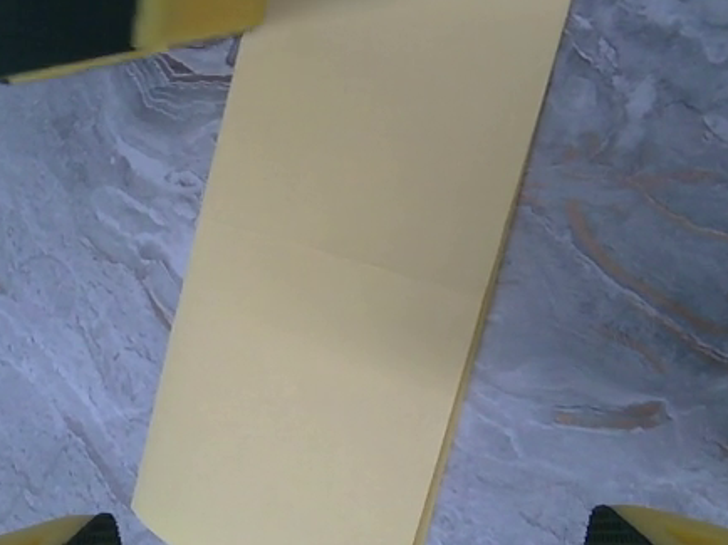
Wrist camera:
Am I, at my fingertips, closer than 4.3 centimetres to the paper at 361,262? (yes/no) No.
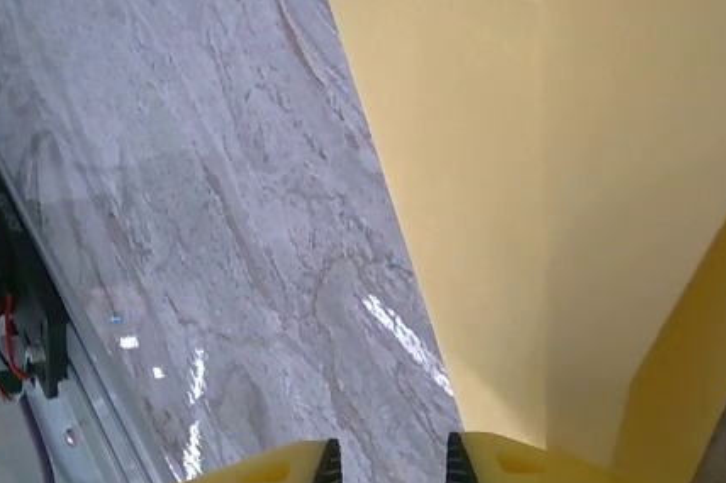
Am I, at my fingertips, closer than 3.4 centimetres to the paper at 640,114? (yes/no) No.
